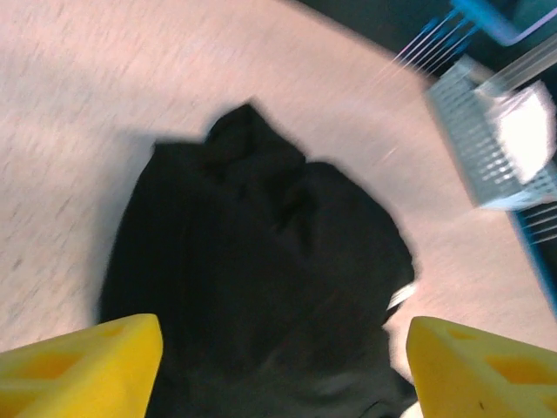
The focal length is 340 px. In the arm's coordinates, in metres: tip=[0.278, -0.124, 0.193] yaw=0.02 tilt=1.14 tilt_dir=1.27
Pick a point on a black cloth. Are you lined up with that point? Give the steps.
Black cloth: pixel (260, 262)
Going straight down, the gripper lands at: (130, 381)
Error right in the picture ≈ 0.036 m
Error up in the picture ≈ 0.057 m
Picture right, in the arm's axes = (cos(yaw), sin(yaw)) = (cos(0.02), sin(0.02)) = (1.000, 0.020)
Picture up, in the arm's axes = (-sin(yaw), cos(yaw)) = (-0.020, 1.000)
Move = error right * picture right + error up * picture up = 0.036 * (1.000, 0.020) + 0.057 * (-0.020, 1.000) = (0.035, 0.058) m
Target = tip + move = (0.278, -0.124) + (0.035, 0.058) = (0.313, -0.066) m
Length of the move = sqrt(0.035^2 + 0.058^2) = 0.068 m
Lined up (within 0.02 m)? 0.068 >= 0.02, so no
